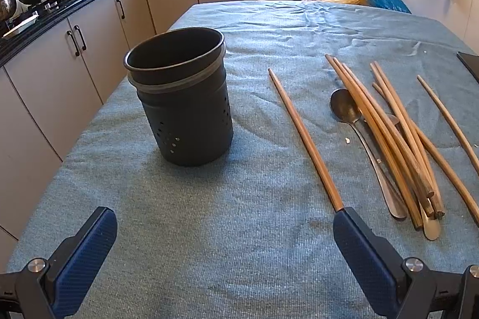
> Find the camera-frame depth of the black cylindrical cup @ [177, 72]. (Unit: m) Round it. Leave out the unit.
0.17
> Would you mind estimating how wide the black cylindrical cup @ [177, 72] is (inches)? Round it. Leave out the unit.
3
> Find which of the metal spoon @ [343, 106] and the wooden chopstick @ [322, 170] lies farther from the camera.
metal spoon
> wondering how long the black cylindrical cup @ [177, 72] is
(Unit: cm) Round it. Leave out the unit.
12
